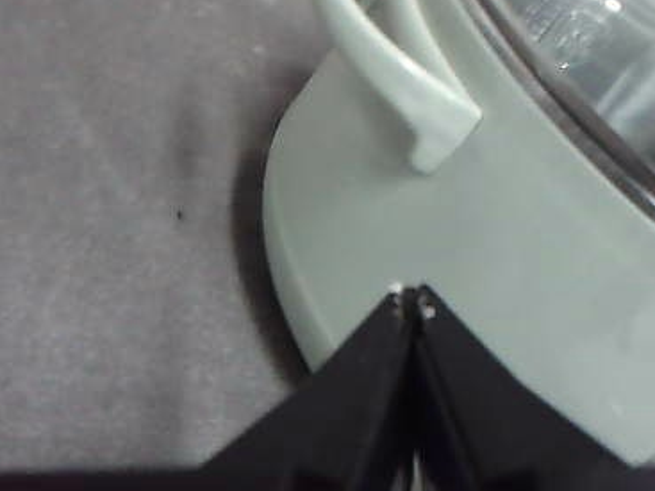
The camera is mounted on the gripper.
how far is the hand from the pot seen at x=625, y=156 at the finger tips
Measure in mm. 80
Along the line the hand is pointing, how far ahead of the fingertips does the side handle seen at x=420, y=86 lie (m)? 0.076
